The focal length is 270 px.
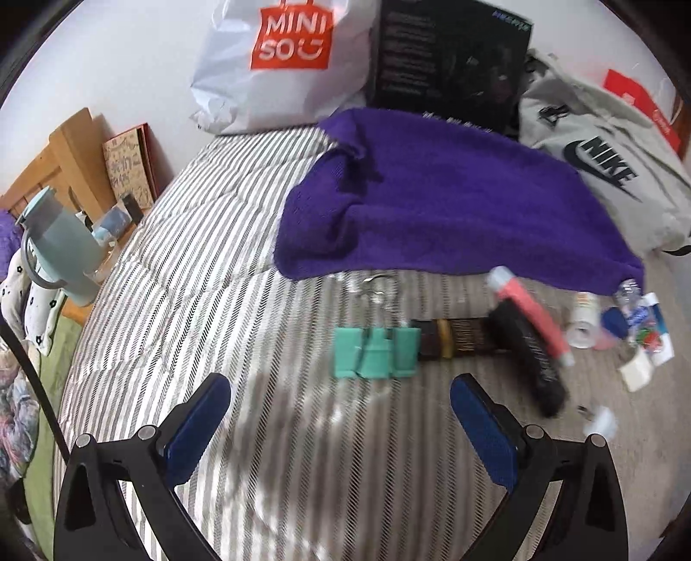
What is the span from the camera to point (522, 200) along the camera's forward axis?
0.220 metres

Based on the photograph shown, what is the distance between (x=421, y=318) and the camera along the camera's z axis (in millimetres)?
150

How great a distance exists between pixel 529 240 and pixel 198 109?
0.410 m

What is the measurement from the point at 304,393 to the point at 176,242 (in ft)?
0.531

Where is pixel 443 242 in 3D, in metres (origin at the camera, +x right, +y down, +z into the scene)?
(0.062, -0.035, 0.150)

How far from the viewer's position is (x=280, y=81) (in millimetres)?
219

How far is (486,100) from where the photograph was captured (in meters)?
0.256

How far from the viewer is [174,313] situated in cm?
15.1

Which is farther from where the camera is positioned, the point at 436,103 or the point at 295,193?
the point at 436,103

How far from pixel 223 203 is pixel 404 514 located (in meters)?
0.260

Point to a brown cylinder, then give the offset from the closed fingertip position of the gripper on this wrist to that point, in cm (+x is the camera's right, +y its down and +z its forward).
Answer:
(449, 339), offset (5.8, -1.3, 0.3)

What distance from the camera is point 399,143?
257 millimetres

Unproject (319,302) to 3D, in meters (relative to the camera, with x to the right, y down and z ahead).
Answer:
(-0.013, 0.002, 0.156)

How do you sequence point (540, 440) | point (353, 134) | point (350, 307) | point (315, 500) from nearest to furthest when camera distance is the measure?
point (540, 440), point (315, 500), point (350, 307), point (353, 134)

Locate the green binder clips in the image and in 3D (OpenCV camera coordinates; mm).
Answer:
[375, 352], at (17, 26, 127)

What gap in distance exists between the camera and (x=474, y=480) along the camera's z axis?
0.099m

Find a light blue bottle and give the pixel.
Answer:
(60, 246)

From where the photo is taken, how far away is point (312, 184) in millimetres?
150

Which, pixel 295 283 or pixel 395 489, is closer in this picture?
pixel 395 489

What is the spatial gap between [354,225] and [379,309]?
51 mm
